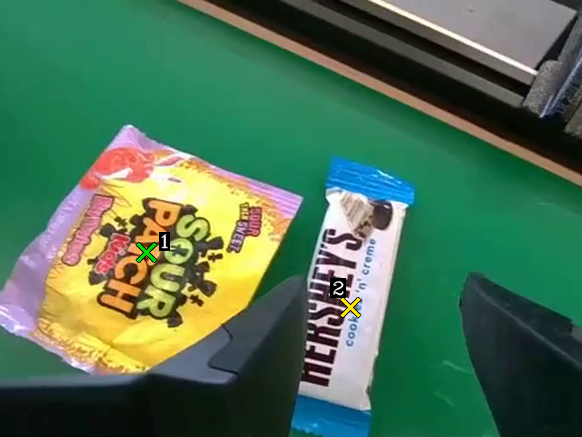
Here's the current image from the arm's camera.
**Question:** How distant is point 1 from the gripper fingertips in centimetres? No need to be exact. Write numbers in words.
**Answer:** eight centimetres

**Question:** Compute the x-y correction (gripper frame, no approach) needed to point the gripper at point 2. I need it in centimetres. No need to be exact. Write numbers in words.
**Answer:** one centimetre left; two centimetres down

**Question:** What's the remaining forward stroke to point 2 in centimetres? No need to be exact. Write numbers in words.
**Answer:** two centimetres

